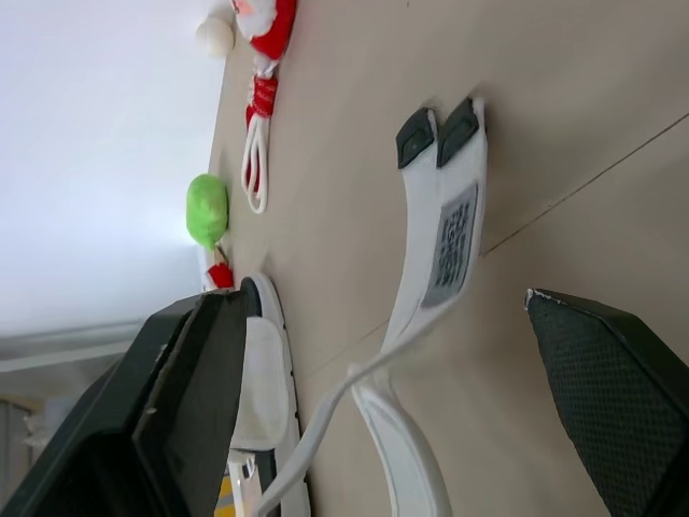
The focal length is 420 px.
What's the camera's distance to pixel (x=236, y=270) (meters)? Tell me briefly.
In camera coordinates, pixel (x=236, y=270) has a depth of 0.603m.
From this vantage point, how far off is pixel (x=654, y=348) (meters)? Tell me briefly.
Along the camera's viewing axis, pixel (x=654, y=348) is 0.066m out.
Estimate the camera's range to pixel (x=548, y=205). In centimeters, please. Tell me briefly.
Relative to the camera, pixel (x=548, y=205) sits at a depth of 12.4cm.
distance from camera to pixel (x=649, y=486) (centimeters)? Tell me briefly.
Relative to the camera, pixel (x=649, y=486) sits at a depth of 6.2cm.
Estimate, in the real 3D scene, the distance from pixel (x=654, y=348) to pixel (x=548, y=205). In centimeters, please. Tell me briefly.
A string stretched from pixel (x=654, y=348) to pixel (x=548, y=205) would measure 6.7cm.
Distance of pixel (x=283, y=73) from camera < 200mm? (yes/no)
No
